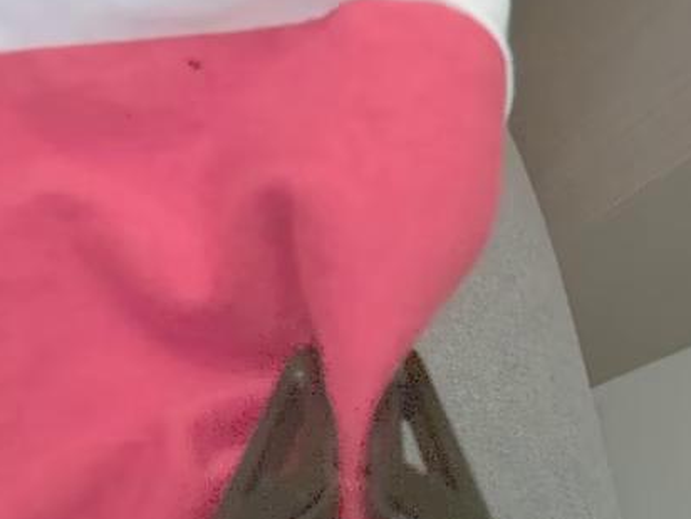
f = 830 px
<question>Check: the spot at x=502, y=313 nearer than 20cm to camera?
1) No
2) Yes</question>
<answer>1</answer>
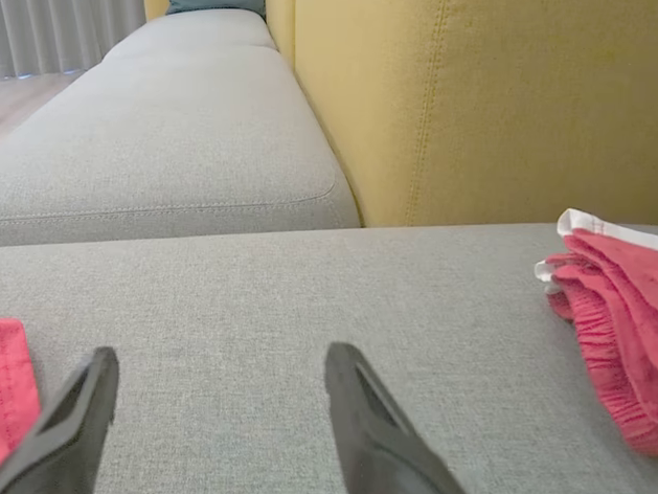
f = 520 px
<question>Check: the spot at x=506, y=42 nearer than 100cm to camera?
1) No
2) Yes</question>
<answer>2</answer>
